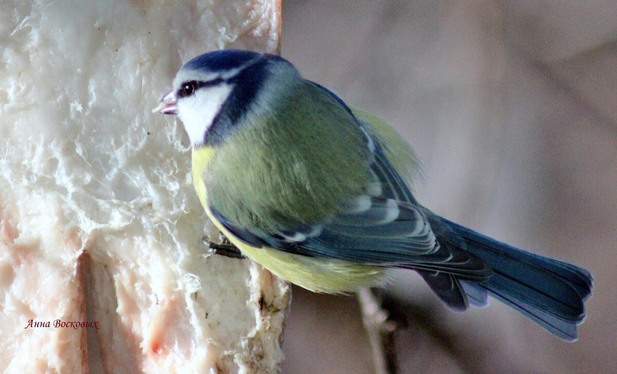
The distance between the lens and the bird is 19 centimetres.
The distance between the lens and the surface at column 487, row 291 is 21 centimetres.
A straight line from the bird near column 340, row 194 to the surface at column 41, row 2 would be 8 centimetres long.
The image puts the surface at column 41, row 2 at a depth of 19 centimetres.
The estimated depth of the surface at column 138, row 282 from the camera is 19 centimetres.
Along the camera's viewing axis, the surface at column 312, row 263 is 20 centimetres out.
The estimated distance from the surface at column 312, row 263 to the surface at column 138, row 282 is 4 centimetres.
